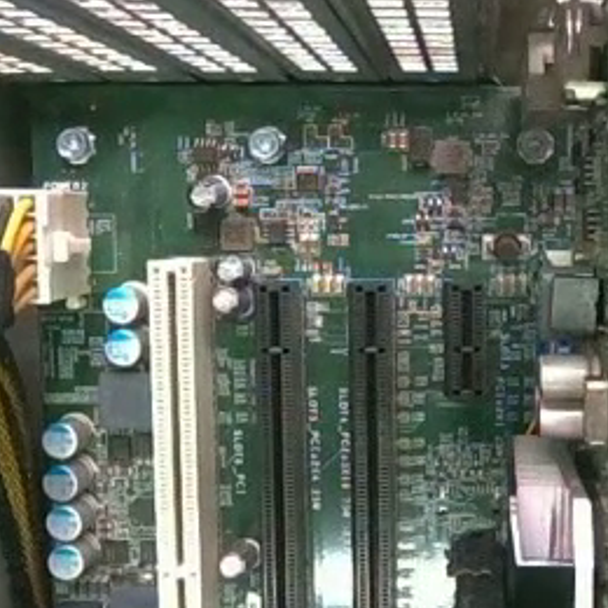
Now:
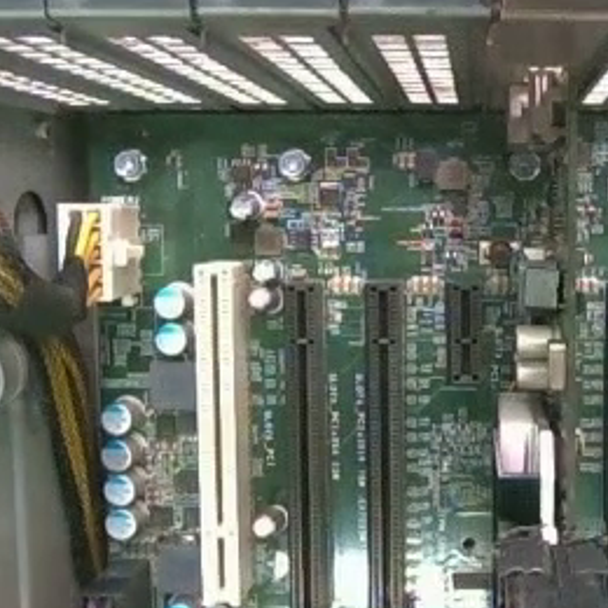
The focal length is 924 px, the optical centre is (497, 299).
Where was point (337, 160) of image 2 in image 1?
[318, 139]
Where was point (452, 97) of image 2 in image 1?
[451, 62]
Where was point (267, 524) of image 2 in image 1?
[236, 562]
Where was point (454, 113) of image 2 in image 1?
[454, 84]
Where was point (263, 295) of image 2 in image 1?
[230, 297]
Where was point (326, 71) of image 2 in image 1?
[296, 22]
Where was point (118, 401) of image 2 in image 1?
[62, 419]
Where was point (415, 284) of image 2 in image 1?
[407, 283]
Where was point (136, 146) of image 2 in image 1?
[83, 122]
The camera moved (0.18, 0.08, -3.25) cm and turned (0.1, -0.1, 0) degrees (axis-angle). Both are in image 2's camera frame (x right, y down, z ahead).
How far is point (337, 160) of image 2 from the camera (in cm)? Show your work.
In image 1: (318, 139)
Lens distortion: small
Without the rotation = (318, 139) rotated by (-0.1, 0.1, 0) degrees = (320, 141)
Parallax in y = 141 - 160 = -19 px
Pixels from centre = 141 - 299 = -158 px
Depth = (focal length · move down - pixels from centre · move ahead) / parallax = (924 · 0.08 - (-158) · (-3.25)) / (-19) = (73.92 - 513.5) / (-19) = -439.58 / (-19) = 23.1 cm
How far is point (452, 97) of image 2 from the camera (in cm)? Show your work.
In image 1: (451, 62)
Lens distortion: small
Without the rotation = (451, 62) rotated by (-0.1, 0.1, 0) degrees = (453, 64)
Parallax in y = 64 - 97 = -33 px
Pixels from centre = 64 - 299 = -235 px
Depth = (focal length · move down - pixels from centre · move ahead) / parallax = (924 · 0.08 - (-235) · (-3.25)) / (-33) = (73.92 - 763.75) / (-33) = -689.83 / (-33) = 20.9 cm
